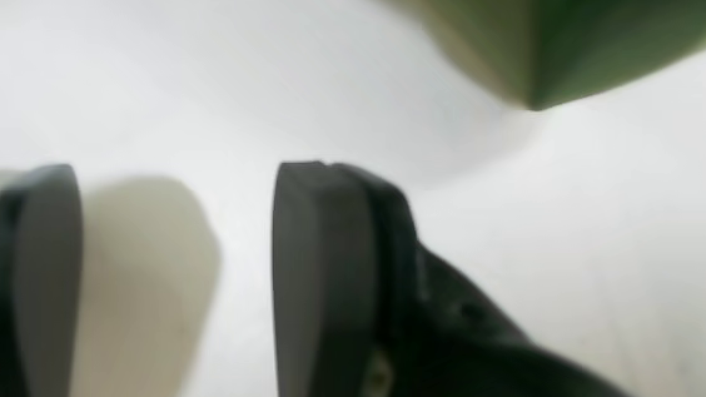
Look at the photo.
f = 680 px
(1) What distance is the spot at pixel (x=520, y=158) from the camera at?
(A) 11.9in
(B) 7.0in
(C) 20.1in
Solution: B
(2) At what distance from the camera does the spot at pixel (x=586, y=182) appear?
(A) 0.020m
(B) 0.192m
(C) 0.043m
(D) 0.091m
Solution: B
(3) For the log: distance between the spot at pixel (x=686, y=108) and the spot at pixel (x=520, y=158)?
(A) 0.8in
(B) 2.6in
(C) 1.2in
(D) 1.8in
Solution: B
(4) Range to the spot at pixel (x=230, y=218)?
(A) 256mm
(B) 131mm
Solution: B
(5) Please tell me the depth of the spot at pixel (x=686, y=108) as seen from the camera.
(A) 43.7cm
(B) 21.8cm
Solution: B
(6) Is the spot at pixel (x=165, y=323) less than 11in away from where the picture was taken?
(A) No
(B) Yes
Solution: B
